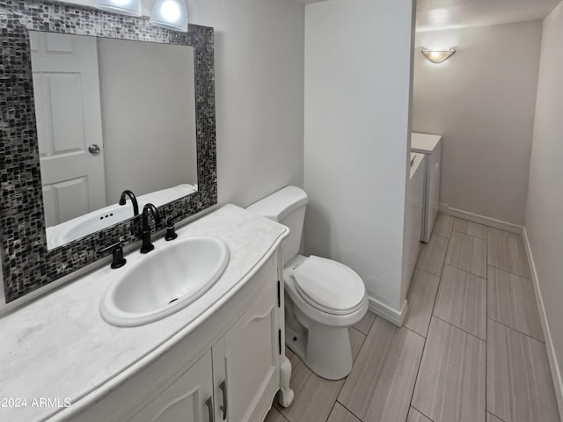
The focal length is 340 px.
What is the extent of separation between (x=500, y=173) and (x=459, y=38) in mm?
1429

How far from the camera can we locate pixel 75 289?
1084 millimetres

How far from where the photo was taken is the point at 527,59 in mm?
3094

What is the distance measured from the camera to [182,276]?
135cm

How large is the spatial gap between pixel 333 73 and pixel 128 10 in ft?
4.27

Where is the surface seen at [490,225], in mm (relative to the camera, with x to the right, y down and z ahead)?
(2254, 157, 3645)

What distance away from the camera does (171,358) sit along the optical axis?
34.8 inches

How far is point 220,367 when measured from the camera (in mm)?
1095

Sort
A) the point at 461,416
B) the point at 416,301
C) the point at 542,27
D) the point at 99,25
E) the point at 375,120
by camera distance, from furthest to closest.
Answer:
the point at 542,27, the point at 416,301, the point at 375,120, the point at 461,416, the point at 99,25

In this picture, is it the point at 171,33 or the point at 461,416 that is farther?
the point at 461,416

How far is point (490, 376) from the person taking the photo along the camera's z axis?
5.96 feet

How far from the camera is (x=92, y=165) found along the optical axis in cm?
116

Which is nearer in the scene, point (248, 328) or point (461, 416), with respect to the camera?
point (248, 328)

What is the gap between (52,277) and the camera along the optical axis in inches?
41.9

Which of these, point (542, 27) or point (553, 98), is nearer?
point (553, 98)

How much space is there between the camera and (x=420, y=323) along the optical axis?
2221mm

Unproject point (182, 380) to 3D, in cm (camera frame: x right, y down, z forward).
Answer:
(-28, 47, 94)

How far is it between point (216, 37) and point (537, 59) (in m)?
3.07

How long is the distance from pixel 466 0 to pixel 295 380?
2.64 metres

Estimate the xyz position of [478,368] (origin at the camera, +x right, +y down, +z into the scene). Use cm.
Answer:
(109, 87, 187)

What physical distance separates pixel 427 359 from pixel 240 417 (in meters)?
1.20

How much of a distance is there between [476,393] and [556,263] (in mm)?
938

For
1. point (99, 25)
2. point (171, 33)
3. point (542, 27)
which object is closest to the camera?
point (99, 25)
